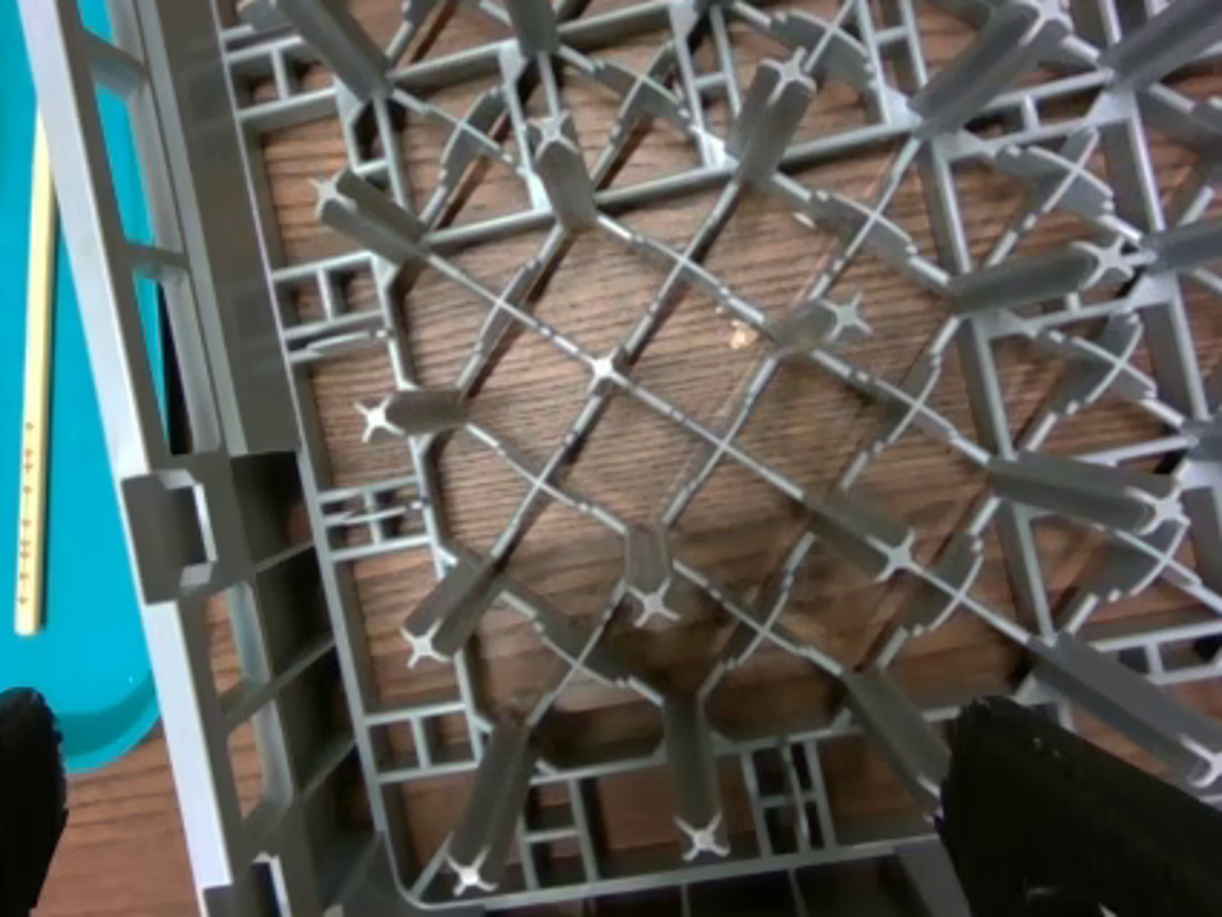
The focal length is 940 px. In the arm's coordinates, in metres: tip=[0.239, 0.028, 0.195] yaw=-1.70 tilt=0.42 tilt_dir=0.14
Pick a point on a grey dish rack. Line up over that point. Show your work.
Grey dish rack: at (743, 380)
Spot straight below the gripper: (578, 501)
Offset right in the image ≈ 0.049 m
Offset up in the image ≈ 0.038 m
Image right, in the arm's axes = (cos(yaw), sin(yaw)) = (cos(-1.70), sin(-1.70)) = (-0.129, -0.992)
Image up, in the arm's axes = (-sin(yaw), cos(yaw)) = (0.992, -0.129)
Move = offset right · image right + offset up · image up = 0.049 · (-0.129, -0.992) + 0.038 · (0.992, -0.129) = (0.031, -0.054) m
Target = tip + move = (0.239, 0.028) + (0.031, -0.054) = (0.270, -0.026) m
Length of the move = √(0.031² + (-0.054)²) = 0.062 m
Already lined up (within 0.02 m)? 0.062 ≥ 0.02, so no
